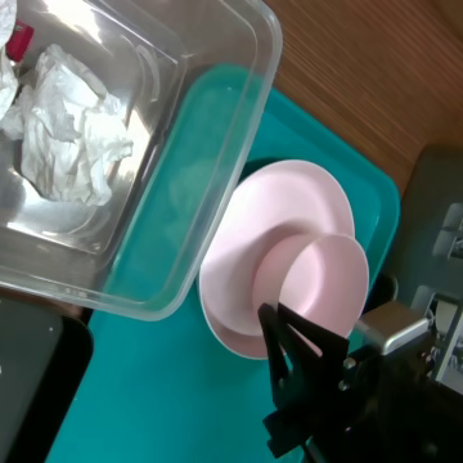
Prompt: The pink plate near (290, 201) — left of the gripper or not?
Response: No.

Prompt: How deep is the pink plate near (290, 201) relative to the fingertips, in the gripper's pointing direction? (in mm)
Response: Estimated 302 mm.

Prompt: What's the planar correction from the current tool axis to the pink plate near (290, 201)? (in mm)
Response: You'd move 105 mm right and 78 mm down.

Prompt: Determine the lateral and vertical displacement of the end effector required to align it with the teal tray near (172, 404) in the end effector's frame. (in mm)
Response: Move the gripper 7 mm left and 233 mm down.

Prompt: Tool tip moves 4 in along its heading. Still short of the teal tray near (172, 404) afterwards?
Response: Yes.

